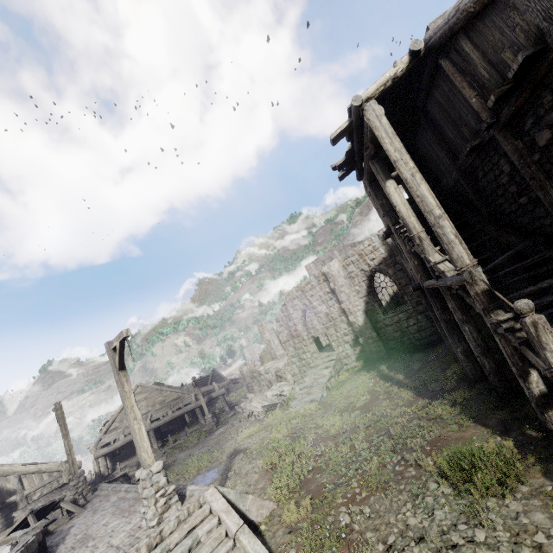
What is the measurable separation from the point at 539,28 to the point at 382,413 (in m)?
12.7

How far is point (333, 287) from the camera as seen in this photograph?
20141mm

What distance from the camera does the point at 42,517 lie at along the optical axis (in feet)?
36.3

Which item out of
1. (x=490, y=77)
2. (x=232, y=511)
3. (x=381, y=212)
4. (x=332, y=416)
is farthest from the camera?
(x=332, y=416)

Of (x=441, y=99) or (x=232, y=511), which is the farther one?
(x=441, y=99)

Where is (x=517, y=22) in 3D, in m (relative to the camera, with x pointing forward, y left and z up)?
(4.88, -4.25, 4.49)

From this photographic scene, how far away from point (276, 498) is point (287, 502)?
127cm

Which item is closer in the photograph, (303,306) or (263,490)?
(263,490)

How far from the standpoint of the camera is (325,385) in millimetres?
18391

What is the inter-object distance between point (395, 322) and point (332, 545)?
14.1 m

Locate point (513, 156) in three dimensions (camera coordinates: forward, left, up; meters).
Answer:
(6.32, -5.42, 2.74)

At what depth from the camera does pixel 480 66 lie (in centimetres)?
609

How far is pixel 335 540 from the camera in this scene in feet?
18.8

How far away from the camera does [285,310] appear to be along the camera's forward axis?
78.2 feet

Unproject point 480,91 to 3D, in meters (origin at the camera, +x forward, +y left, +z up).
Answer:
(6.49, -4.80, 4.35)

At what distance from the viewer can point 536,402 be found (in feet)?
19.4

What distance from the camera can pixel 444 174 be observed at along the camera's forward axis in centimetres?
1009

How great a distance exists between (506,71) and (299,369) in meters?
21.8

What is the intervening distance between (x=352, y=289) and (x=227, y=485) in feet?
43.4

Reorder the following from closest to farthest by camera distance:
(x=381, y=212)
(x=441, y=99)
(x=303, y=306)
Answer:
(x=441, y=99) < (x=381, y=212) < (x=303, y=306)

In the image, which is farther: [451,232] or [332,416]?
[332,416]

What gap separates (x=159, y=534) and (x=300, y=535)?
3.21m

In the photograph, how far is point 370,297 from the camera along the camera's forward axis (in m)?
18.8
